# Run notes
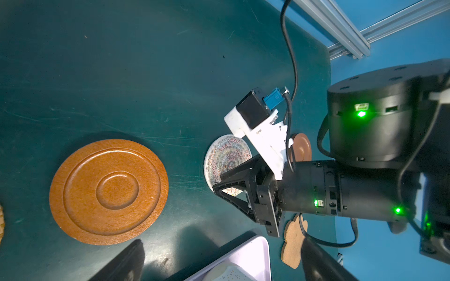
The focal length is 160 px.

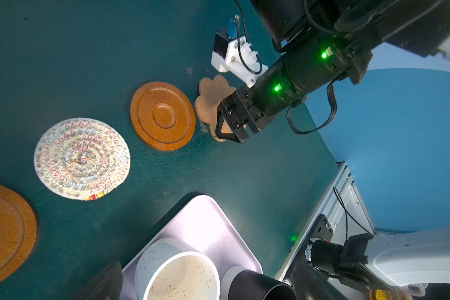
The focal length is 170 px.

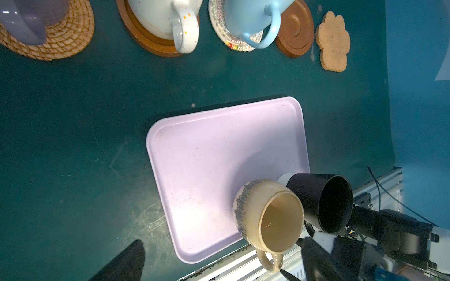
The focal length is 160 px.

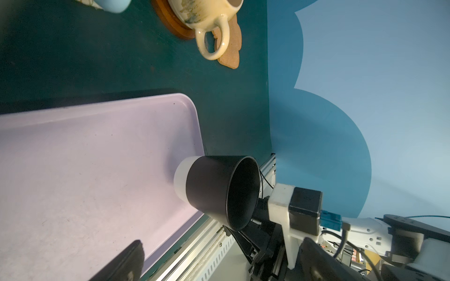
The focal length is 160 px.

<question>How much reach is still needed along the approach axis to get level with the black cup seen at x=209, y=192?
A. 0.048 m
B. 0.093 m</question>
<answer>B. 0.093 m</answer>
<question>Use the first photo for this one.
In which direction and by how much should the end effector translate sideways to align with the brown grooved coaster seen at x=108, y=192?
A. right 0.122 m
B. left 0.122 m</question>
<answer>B. left 0.122 m</answer>
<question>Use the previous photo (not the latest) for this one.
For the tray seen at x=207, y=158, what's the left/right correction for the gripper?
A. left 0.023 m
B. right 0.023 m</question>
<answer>A. left 0.023 m</answer>
